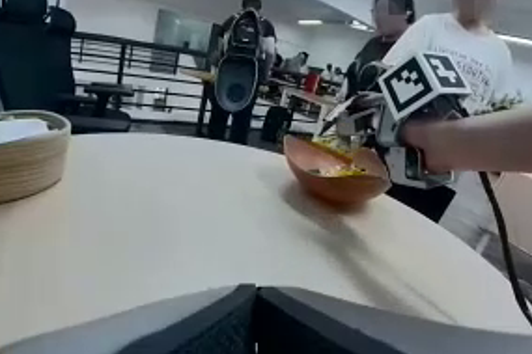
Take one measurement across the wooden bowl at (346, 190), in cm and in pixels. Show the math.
True size ≈ 19.1 cm
Opposite edges: (289, 166), (388, 183)
Size in the image = √((388 - 289)² + (183 - 166)²) = 100 px
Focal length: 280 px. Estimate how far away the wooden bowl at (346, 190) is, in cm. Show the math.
Distance from the camera = focal length × true size / size in the image = 280 × 19.1 / 100 = 53.5 cm
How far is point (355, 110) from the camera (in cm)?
40.9
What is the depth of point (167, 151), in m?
0.635
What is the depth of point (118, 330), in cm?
6.9
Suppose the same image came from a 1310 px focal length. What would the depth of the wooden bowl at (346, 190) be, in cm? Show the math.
Distance from the camera = focal length × true size / size in the image = 1310 × 19.1 / 100 = 250.2 cm
